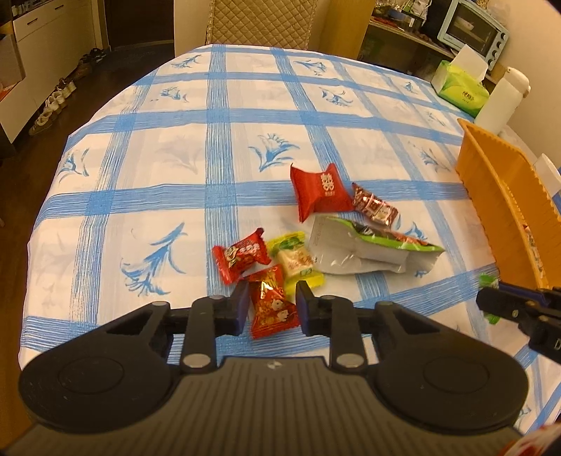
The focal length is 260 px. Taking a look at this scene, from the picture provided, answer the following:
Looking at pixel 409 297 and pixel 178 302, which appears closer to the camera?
pixel 178 302

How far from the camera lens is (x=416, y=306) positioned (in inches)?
7.44

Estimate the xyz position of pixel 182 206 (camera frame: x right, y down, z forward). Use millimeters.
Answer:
(-77, -14, 211)

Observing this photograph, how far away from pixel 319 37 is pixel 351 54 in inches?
13.94

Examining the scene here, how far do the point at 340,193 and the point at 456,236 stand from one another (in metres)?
0.154

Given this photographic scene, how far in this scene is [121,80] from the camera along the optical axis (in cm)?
165.8

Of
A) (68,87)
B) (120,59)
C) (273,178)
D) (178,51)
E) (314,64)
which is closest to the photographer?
(273,178)

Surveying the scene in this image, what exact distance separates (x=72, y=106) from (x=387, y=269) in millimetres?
2263

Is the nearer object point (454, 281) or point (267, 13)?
point (454, 281)

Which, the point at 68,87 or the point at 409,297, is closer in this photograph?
the point at 409,297

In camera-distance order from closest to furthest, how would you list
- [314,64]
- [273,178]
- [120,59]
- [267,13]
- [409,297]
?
[409,297]
[273,178]
[314,64]
[267,13]
[120,59]

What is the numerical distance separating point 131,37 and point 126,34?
0.076 m

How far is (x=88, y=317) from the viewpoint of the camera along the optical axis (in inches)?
5.78

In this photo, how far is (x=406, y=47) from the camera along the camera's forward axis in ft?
3.504

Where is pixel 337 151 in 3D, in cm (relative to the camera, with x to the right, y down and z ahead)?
(7.1, -7.9, 27.8)

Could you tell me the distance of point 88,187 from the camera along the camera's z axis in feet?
0.675

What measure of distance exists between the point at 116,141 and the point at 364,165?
27.8cm

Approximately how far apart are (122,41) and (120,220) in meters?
3.132

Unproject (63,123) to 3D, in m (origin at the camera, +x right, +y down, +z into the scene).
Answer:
(-1.494, -0.698, 1.312)

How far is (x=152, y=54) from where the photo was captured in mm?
1973

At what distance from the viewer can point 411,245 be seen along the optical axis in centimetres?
17.6

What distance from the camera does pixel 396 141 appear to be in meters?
0.314

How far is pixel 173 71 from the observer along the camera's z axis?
1.121 feet
